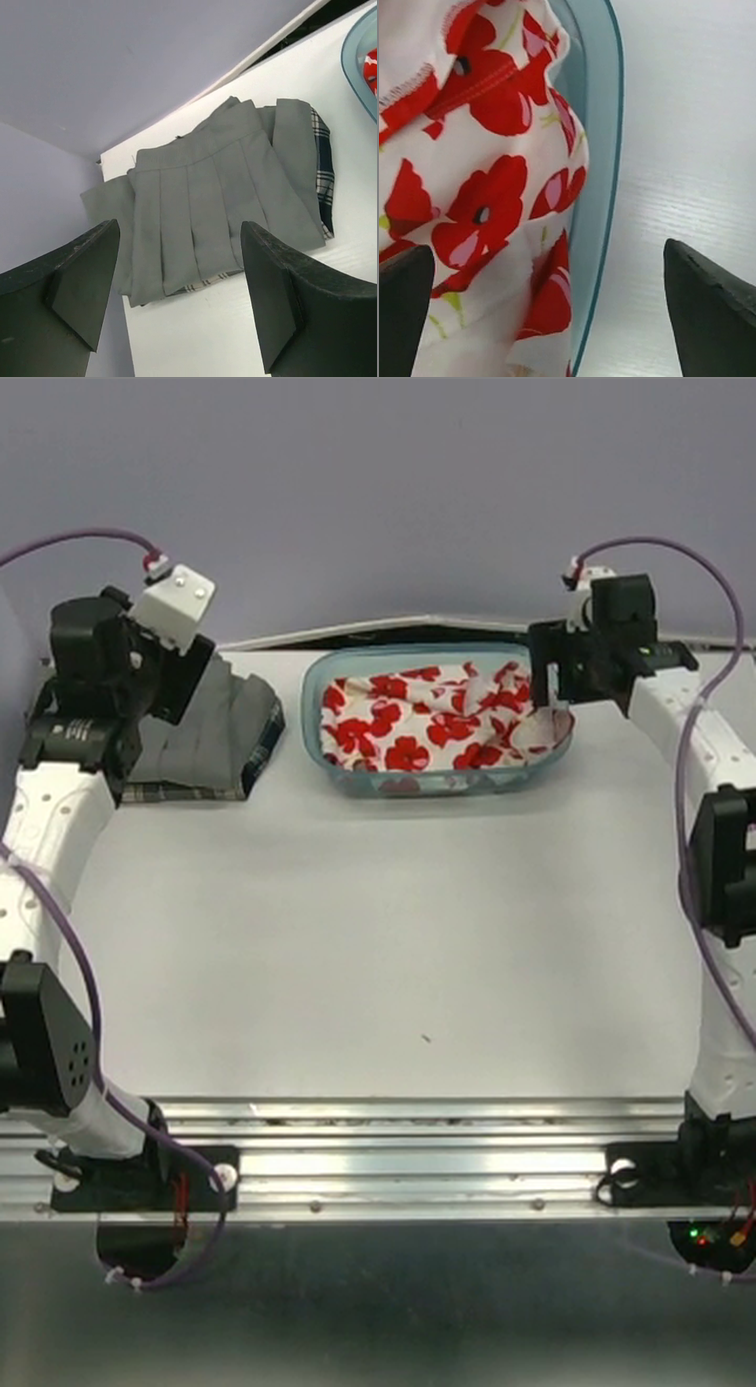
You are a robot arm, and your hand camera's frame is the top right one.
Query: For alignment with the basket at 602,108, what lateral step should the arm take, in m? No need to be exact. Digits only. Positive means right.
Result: 0.03
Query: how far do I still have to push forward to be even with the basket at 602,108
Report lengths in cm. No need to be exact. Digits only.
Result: 13
